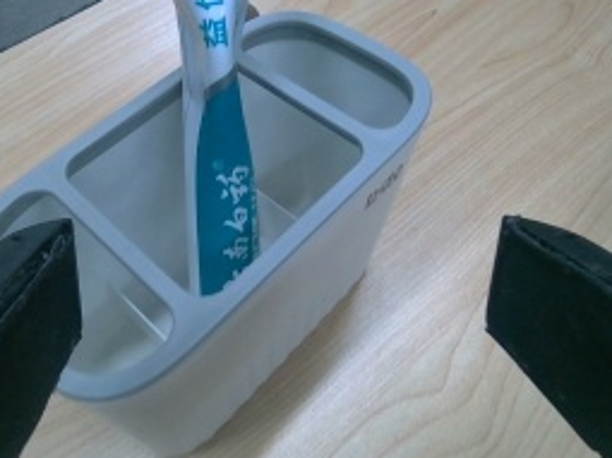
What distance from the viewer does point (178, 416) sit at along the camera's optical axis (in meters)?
0.165

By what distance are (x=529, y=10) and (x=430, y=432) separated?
11.84 inches

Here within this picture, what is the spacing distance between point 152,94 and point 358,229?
0.085 m

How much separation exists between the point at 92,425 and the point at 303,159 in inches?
5.73

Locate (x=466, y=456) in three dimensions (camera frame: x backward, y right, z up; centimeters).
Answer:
(-22.4, 6.4, -9.3)

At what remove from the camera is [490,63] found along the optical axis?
1.153 ft

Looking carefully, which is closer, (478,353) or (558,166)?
(478,353)

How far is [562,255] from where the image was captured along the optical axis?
0.276ft

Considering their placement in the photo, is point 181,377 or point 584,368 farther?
point 181,377

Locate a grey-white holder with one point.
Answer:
(274, 288)

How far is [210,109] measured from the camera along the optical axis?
150mm

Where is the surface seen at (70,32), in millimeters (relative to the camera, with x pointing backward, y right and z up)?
(-351, -169, 142)

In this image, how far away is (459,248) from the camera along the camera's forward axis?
0.277 metres

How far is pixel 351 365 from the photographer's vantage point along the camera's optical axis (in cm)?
24.0

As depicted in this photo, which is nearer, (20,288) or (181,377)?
(20,288)

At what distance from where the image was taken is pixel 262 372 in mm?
214

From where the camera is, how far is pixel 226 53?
0.143 m

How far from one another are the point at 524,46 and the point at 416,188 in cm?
14.4
